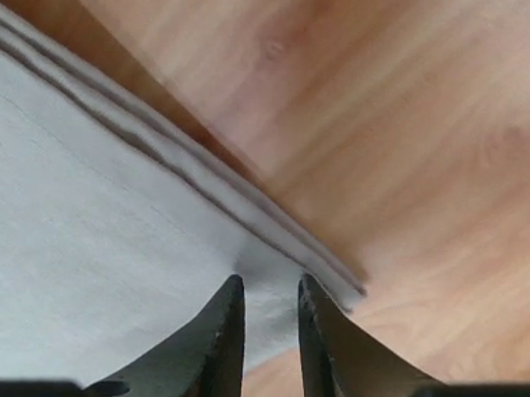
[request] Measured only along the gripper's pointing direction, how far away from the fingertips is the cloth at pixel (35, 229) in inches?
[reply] 0.7 inches
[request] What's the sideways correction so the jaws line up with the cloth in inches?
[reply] left 2.7 inches
